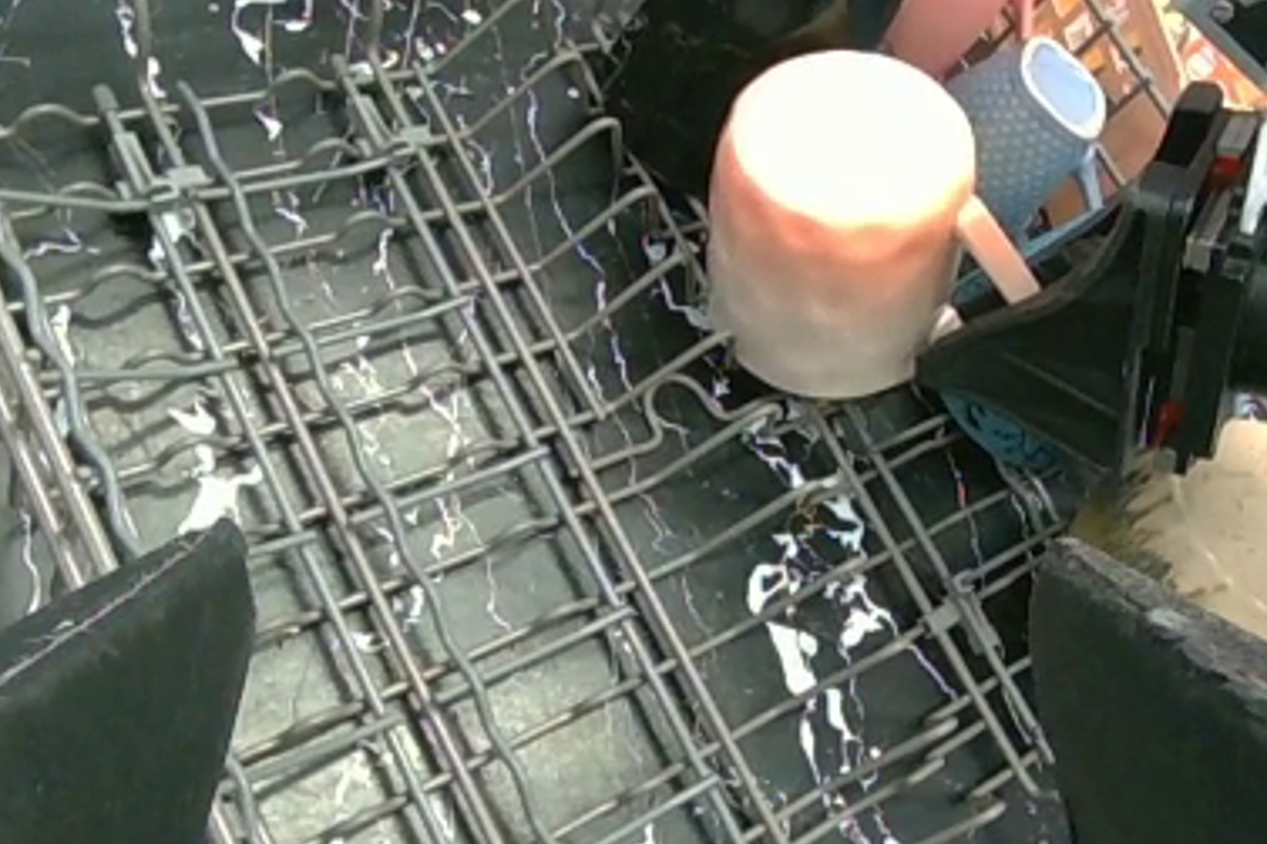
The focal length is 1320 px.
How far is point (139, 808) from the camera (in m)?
0.117
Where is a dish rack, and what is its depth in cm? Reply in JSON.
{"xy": [643, 842], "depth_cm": 39.7}
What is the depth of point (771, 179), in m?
0.411
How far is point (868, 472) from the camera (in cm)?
49.4
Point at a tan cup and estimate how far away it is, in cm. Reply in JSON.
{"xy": [845, 206], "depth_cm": 40.8}
